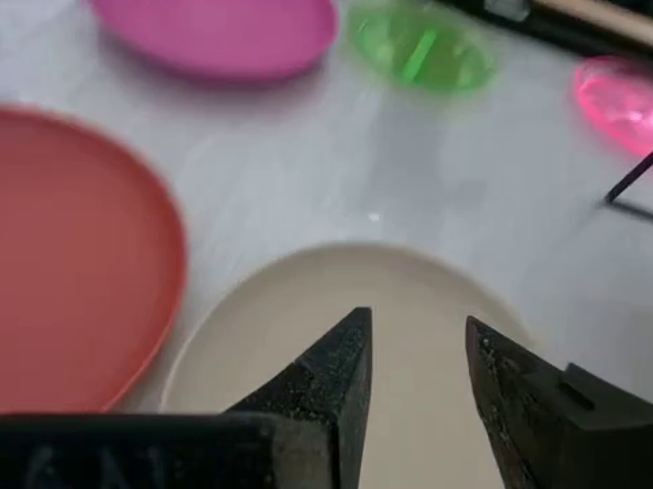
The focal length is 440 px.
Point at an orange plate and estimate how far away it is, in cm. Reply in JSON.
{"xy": [60, 251], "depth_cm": 22.9}
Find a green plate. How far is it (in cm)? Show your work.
Position in the image: (405, 40)
Edges: (348, 27), (494, 71)
Span in the image = sqrt((494 - 348)**2 + (71 - 27)**2) = 152 px
Real span ~ 15.0 cm
Distance = focal length * real span / span in the image = 440 * 15.0 / 152 = 43.4 cm
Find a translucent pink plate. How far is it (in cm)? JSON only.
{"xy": [241, 40], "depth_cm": 36.3}
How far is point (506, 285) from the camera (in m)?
0.30
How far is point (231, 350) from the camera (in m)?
0.22
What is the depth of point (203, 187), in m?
0.28
